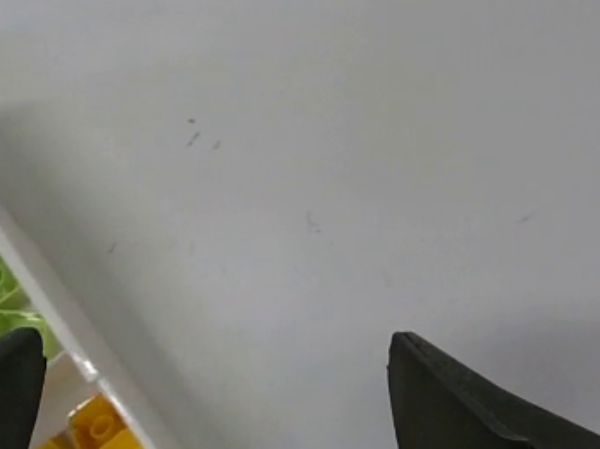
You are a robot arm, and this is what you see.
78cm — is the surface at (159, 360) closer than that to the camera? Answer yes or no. yes
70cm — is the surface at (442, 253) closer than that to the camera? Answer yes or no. yes
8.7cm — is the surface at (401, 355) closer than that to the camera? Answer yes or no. no
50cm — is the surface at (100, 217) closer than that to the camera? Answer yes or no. yes
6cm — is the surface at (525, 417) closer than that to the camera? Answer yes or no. no
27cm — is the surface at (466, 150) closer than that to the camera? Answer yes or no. no
